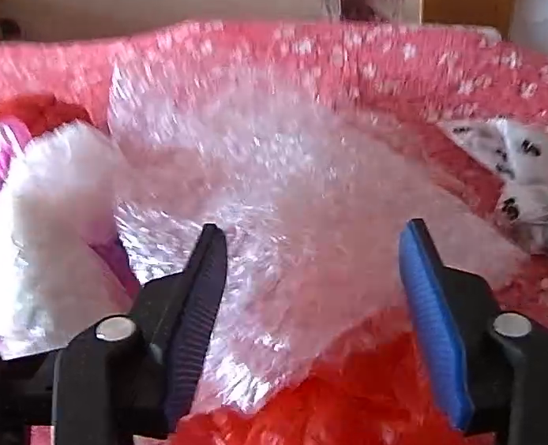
Between the point at (476, 163) and the point at (62, 39), the one that comes first in depth is the point at (476, 163).
For the point at (35, 396) versus the point at (492, 133), closer to the camera is the point at (35, 396).
The range from the camera to the point at (478, 129) is 22.1 centimeters.
A string stretched from the point at (478, 129) to the point at (476, 163) would measure 2.2 centimeters.
In this photo, of the point at (39, 192) and the point at (261, 61), the one closer to the camera is the point at (39, 192).
The distance from the point at (492, 133) to the point at (35, 396) is 21.7 centimeters.
Going straight from the point at (62, 39) to the point at (39, 192) covers 103.0 centimeters.
